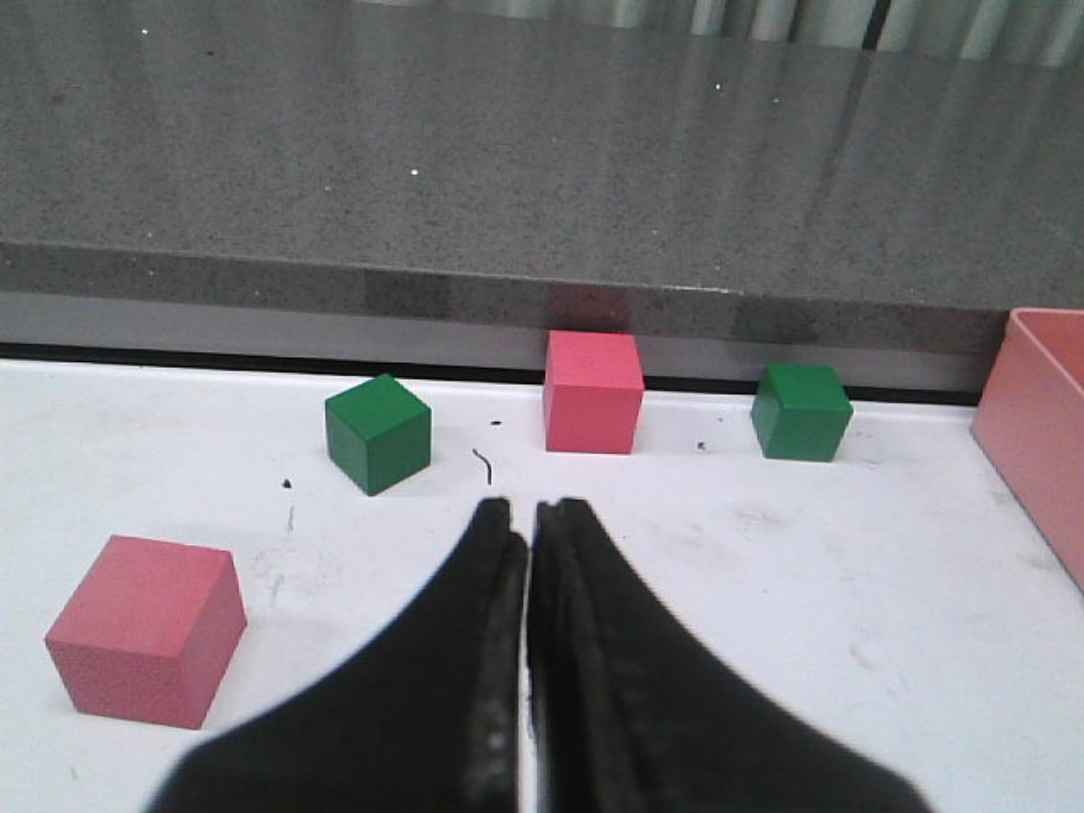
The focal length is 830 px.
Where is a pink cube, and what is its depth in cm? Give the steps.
Position in the image: (593, 392)
Edge pixels: (591, 453), (596, 333)
Span in pixels = sqrt((596 - 591)^2 + (453 - 333)^2) = 120 px
Real span ≈ 8.3 cm
Distance from the camera = focal length * real span / span in pixels = 830 * 8.3 / 120 = 57.4 cm
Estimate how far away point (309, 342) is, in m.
0.601
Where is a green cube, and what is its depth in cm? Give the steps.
Position in the image: (378, 434)
Edge pixels: (331, 457), (430, 407)
Span in pixels = sqrt((430 - 331)^2 + (457 - 407)^2) = 111 px
Real span ≈ 7.2 cm
Distance from the camera = focal length * real span / span in pixels = 830 * 7.2 / 111 = 53.8 cm
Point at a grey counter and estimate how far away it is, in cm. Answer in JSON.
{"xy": [507, 154], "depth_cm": 72.2}
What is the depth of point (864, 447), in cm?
60.3
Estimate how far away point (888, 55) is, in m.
1.080
